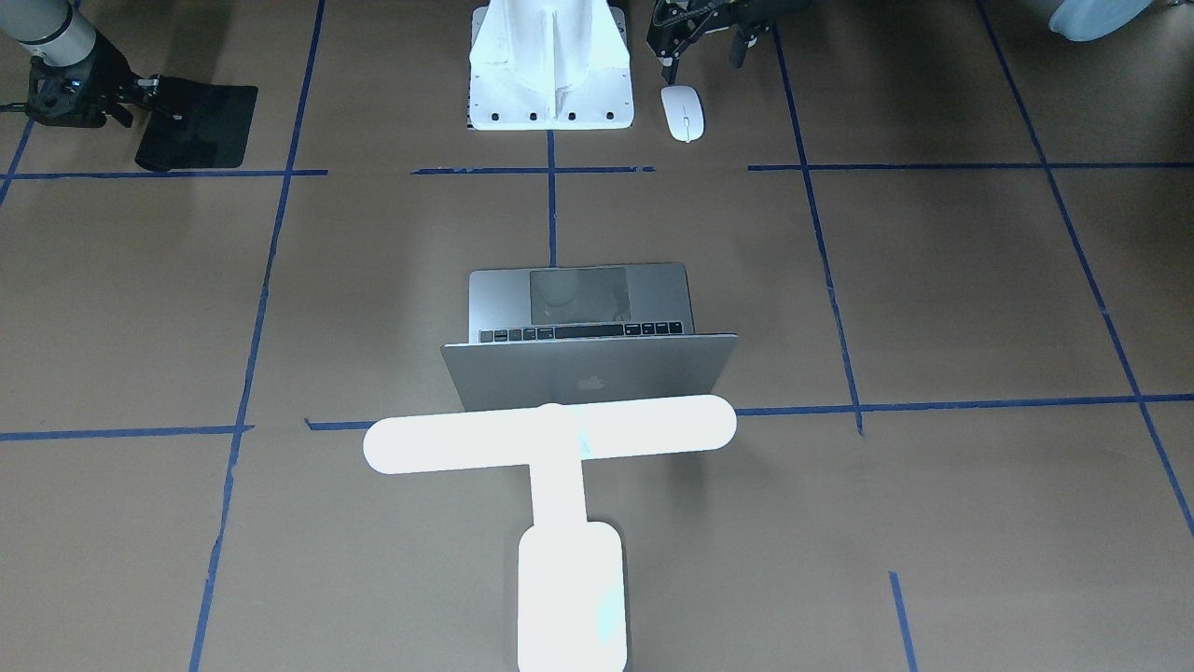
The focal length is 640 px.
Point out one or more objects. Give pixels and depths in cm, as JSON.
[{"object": "grey laptop", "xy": [550, 333], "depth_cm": 87.3}, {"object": "black mouse pad", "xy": [192, 124], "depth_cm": 100.2}, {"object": "white computer mouse", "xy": [683, 106], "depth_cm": 102.7}, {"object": "white desk lamp", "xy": [572, 600], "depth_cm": 42.7}, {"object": "blue tape line", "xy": [552, 210], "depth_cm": 96.5}]
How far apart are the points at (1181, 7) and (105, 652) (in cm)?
193.1
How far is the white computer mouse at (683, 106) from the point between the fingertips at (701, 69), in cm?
26.3
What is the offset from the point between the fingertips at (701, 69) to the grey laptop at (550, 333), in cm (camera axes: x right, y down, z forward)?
-18.8, 31.4, 10.3
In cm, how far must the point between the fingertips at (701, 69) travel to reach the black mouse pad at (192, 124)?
79.0
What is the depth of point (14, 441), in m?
0.792
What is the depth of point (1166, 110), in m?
1.118
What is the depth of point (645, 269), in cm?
92.1
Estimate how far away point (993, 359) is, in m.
0.895
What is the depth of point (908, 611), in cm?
75.7
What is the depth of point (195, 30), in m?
1.081
